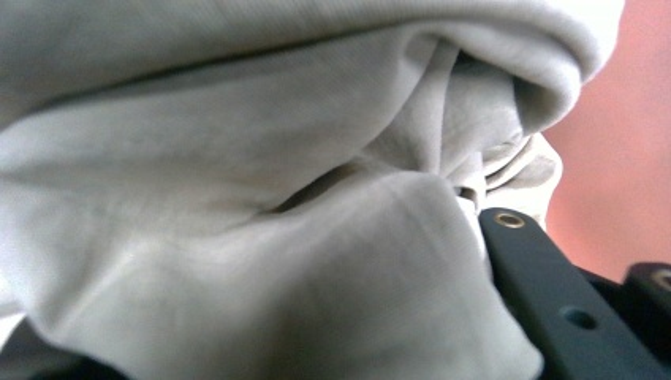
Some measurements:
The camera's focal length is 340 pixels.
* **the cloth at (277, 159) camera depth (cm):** 7.1
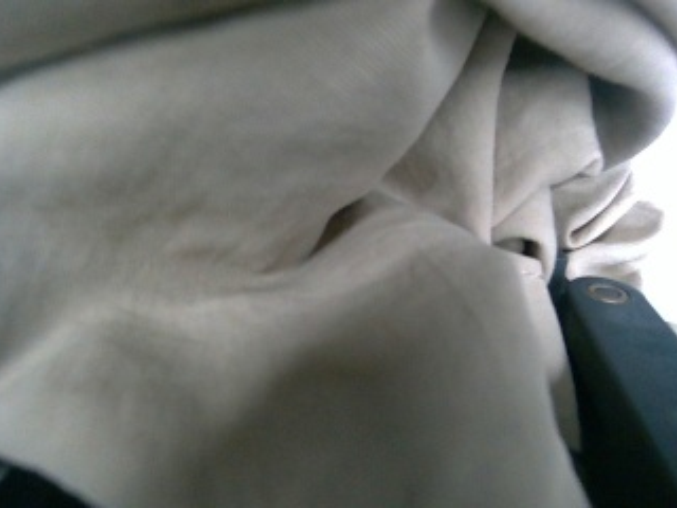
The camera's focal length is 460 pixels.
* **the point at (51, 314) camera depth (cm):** 6.8
